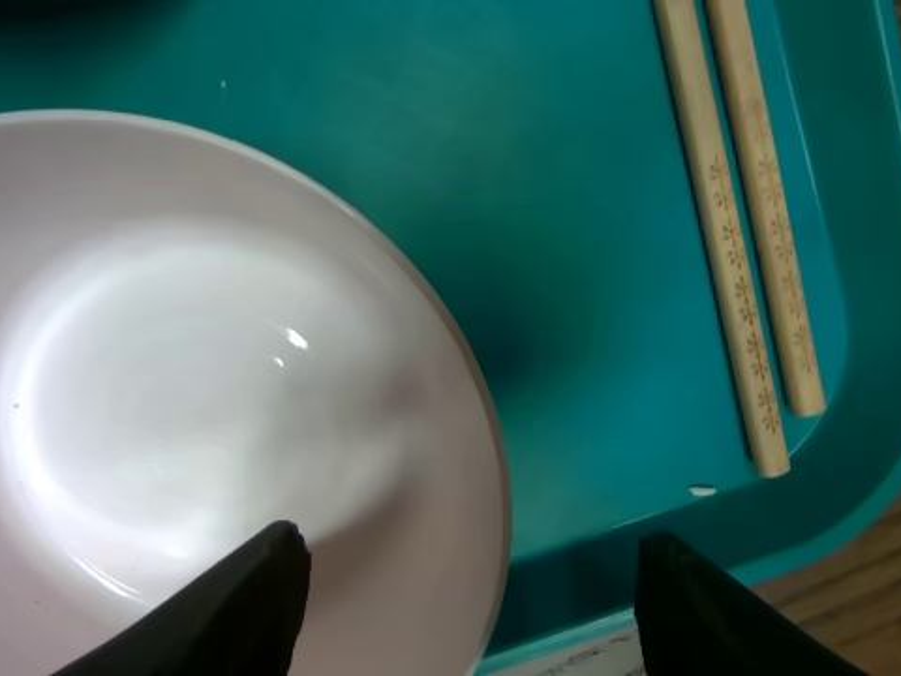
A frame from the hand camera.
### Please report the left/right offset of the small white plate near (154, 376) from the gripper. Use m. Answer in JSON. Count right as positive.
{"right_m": -0.069}

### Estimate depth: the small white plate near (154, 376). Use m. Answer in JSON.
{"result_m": 0.132}

